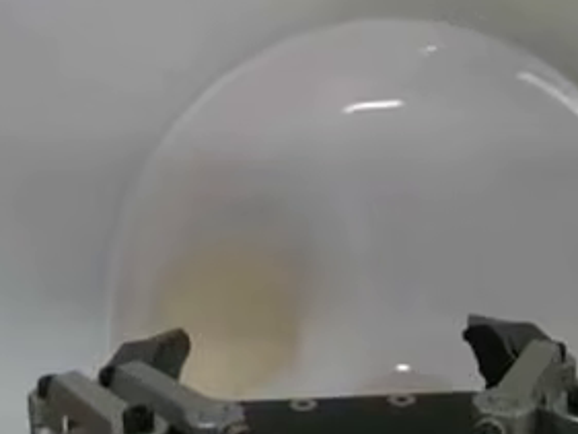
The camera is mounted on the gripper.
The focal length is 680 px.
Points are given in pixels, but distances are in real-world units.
- Give me the direct distance from pixel <391, 270> to pixel <155, 48>.
- 191mm
- So how far away from us is pixel <484, 309> in this picture?
- 398mm
- What distance is there between pixel <531, 151> and pixel <484, 309>?
- 97mm
- How far is pixel <455, 186> to pixel <251, 321>?
- 142mm
- What is the depth value of pixel <391, 270>?
- 397mm
